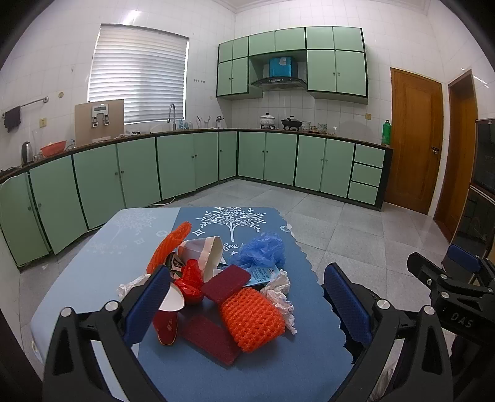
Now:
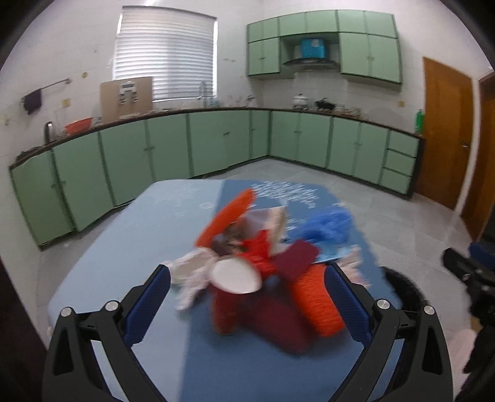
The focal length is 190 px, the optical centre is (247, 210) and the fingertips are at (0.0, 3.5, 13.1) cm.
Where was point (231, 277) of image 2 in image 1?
[164, 298]
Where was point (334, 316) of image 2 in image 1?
[251, 333]
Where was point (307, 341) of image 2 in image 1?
[233, 355]
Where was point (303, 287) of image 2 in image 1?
[228, 308]
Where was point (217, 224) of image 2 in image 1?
[159, 254]
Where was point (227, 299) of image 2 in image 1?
[165, 316]
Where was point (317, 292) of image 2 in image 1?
[239, 313]
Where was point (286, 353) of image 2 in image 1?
[219, 364]
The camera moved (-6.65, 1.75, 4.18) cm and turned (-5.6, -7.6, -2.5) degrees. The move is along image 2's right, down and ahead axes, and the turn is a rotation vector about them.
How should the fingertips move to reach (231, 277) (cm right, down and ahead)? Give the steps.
In image 1: (164, 298)
Lens distortion: too large to triangulate
Depth by eye: about 18.2 cm
Right of the camera: about -1.7 cm
Down from the camera: about 6.7 cm
Offset = (right, down, depth) - fingertips = (-1.7, 6.7, 18.2) - (0.0, 3.5, 13.1) = (-1.7, 3.2, 5.1) cm
Between the fingers? no
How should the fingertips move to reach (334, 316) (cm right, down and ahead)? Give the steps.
In image 1: (251, 333)
Lens distortion: too large to triangulate
Depth by eye: about 16.1 cm
Right of the camera: about 9.1 cm
Down from the camera: about 11.1 cm
Offset = (right, down, depth) - fingertips = (9.1, 11.1, 16.1) - (0.0, 3.5, 13.1) = (9.1, 7.6, 3.0) cm
Between the fingers? no
